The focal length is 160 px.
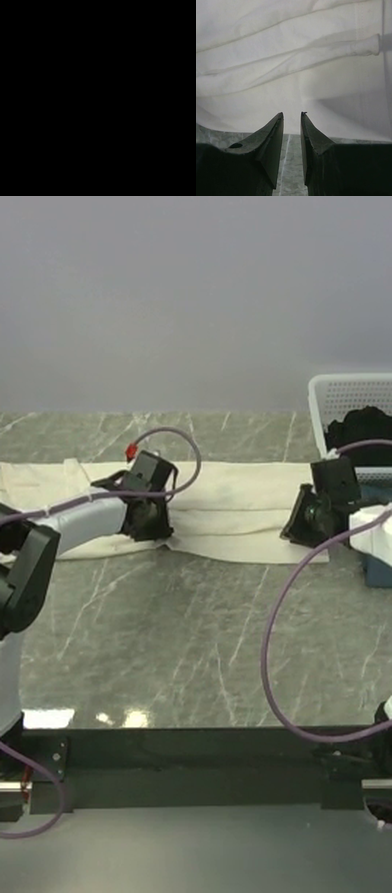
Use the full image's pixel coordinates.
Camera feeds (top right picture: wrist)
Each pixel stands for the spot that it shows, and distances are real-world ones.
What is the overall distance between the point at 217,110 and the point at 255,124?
0.07 metres

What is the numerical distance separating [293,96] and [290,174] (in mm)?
120

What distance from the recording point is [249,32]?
18.1 centimetres

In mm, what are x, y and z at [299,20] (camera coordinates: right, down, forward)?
(6, -74, 153)

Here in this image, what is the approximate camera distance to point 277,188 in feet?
0.82

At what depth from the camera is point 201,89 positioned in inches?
9.42

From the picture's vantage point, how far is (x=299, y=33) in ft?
0.52

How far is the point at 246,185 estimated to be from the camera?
0.06 metres

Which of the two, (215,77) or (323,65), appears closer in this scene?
(323,65)

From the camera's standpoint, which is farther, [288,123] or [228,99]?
[228,99]

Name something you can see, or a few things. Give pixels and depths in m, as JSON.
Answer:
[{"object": "cloth", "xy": [286, 61], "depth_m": 0.175}]

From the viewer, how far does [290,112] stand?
7.65 inches

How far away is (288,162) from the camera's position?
0.733 feet

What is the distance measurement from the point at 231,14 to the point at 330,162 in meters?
0.20

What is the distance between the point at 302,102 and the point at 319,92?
0.079ft

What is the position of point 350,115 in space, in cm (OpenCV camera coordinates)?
(5.9, 1.8, 16.4)

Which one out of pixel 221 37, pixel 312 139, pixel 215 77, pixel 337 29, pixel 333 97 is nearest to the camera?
pixel 312 139

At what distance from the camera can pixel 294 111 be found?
0.19 meters
